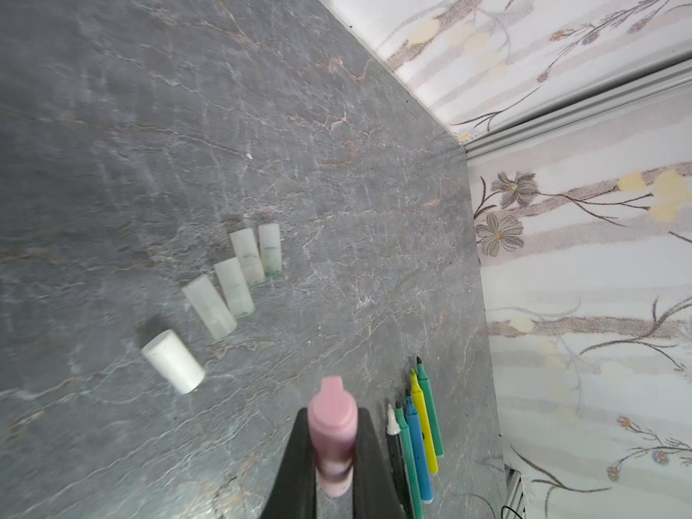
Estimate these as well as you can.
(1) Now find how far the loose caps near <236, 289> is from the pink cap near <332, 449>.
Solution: 12.9 centimeters
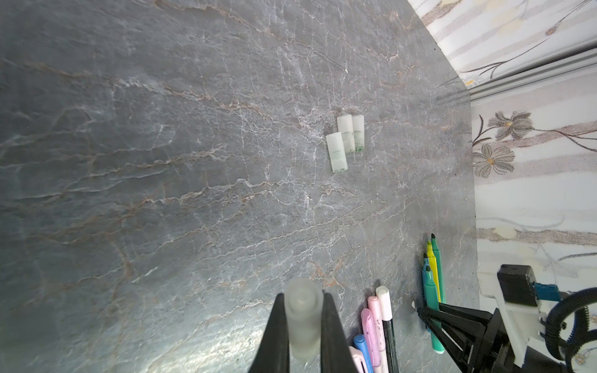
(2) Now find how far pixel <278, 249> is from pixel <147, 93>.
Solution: 12.8 centimeters
